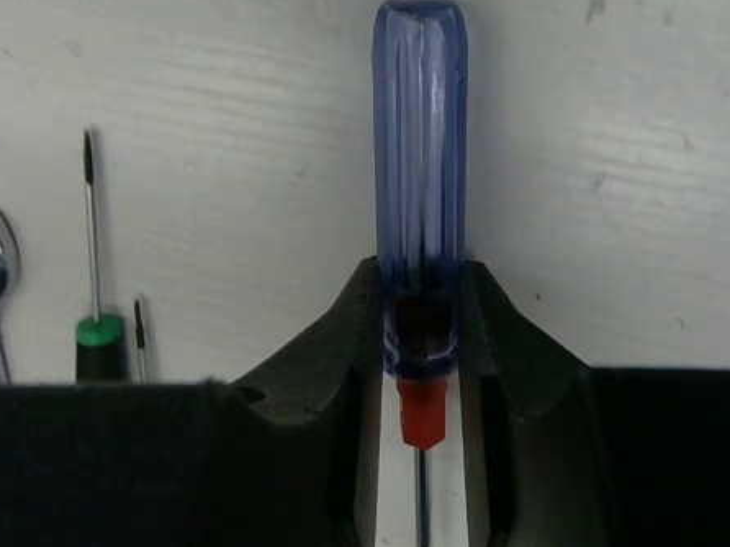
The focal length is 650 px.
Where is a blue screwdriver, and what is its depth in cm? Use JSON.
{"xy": [421, 28], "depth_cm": 11.5}
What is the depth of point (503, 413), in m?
0.078
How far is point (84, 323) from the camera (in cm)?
15.8
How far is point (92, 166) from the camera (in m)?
0.147
